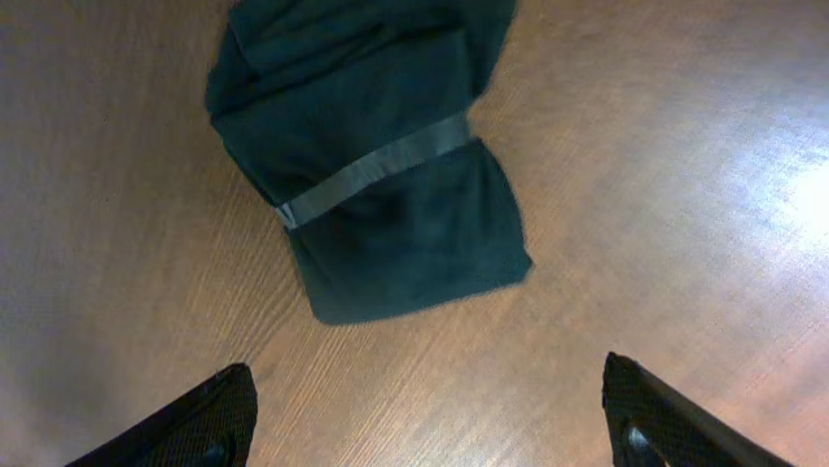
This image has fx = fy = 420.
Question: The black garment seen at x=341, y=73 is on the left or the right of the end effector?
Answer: Left

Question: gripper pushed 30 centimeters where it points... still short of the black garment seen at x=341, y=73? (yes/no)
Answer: No

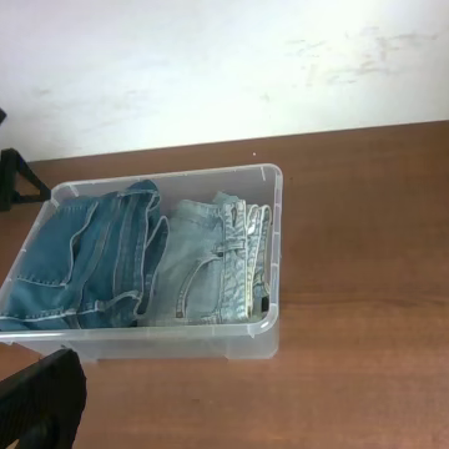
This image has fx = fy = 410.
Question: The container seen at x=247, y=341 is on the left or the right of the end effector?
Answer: Left

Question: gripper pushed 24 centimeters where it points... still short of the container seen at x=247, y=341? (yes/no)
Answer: Yes

